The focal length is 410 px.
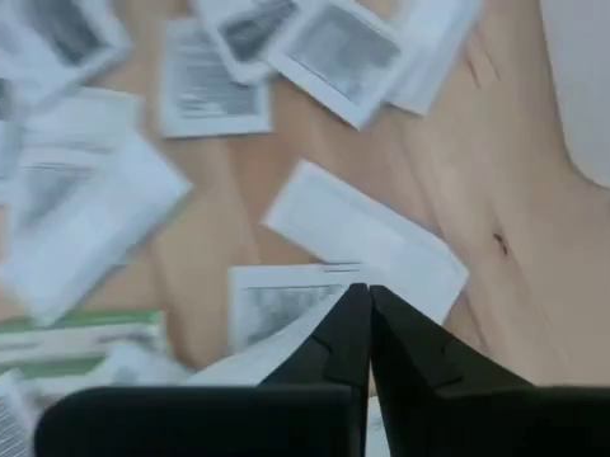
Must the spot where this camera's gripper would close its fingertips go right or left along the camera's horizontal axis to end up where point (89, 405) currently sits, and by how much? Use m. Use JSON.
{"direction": "left", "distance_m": 0.038}

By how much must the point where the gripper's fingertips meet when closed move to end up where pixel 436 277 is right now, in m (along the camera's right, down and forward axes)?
(0.037, 0.003, 0.066)

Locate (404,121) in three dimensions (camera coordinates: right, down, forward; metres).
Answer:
(0.044, -0.047, 0.181)

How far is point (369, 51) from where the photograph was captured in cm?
18.4

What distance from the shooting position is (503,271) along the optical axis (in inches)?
6.77

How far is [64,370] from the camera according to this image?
0.595 ft

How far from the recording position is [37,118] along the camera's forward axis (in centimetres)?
19.3

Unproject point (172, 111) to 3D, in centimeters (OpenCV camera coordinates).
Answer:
(-5.8, -5.2, 18.9)

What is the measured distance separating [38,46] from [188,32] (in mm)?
67

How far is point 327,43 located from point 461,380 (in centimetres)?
16.5

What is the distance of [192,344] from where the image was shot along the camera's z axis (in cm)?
18.0

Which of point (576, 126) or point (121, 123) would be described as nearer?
point (576, 126)

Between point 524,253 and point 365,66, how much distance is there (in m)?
0.107

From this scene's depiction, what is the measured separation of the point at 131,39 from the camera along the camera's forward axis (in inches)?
7.61

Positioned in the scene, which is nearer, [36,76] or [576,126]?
[576,126]

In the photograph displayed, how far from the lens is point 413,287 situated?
17.4 cm

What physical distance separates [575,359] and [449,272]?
65 mm

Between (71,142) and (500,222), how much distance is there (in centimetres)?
19.0

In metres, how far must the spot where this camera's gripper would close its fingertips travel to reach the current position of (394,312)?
0.021

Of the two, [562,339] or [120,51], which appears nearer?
[562,339]

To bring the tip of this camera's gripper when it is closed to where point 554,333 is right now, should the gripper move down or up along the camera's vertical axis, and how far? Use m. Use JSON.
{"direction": "down", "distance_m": 0.026}

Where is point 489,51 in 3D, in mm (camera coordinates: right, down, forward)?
(83, -80, 180)

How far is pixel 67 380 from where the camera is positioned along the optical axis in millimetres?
181

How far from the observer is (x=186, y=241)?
184 mm

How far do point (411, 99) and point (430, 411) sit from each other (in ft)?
0.493
